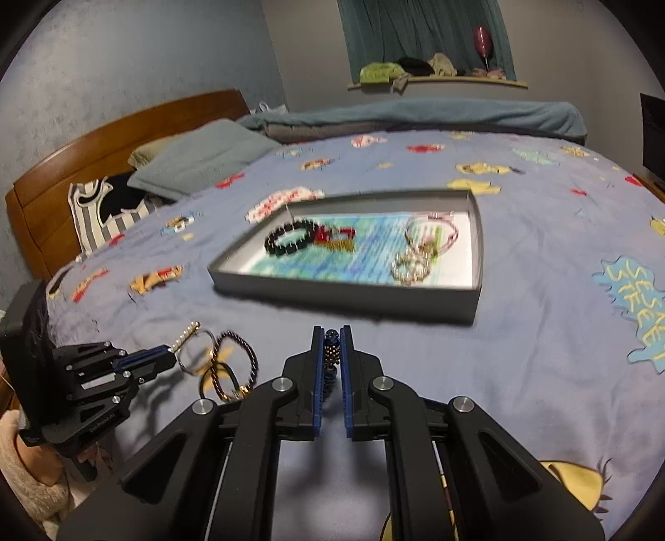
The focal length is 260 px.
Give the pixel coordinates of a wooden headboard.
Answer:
(104, 142)

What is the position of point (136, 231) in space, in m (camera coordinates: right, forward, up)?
(-0.629, 0.655, 0.135)

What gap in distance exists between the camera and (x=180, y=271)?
14.95 inches

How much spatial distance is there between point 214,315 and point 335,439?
191 millimetres

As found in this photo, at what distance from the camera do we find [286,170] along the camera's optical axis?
772 mm

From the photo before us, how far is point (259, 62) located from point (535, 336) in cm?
263.1

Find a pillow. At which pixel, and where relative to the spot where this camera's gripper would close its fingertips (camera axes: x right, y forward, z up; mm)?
[199, 158], offset (-540, 765, 512)

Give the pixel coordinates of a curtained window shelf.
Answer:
(457, 80)

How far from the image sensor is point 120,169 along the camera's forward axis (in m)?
0.863

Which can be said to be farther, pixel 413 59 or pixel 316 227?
pixel 413 59

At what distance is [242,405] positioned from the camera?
0.211 ft

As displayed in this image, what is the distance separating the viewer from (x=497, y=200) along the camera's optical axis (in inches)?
12.34

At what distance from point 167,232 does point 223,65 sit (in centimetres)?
174.8

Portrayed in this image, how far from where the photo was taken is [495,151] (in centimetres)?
55.6

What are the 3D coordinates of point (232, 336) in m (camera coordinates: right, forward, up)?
(-0.090, 0.223, -0.060)

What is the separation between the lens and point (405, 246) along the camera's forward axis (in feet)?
0.908

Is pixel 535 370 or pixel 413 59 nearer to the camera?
pixel 535 370

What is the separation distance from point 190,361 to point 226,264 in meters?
0.147

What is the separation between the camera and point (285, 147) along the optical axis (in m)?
1.143

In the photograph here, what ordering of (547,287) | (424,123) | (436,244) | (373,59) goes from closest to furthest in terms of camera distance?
(547,287), (436,244), (424,123), (373,59)
